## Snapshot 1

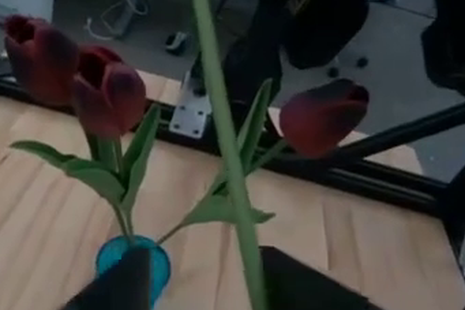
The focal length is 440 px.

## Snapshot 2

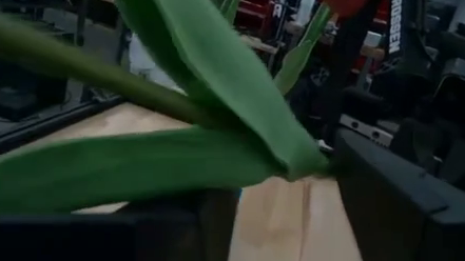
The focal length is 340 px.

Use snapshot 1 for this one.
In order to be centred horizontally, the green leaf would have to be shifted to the right.
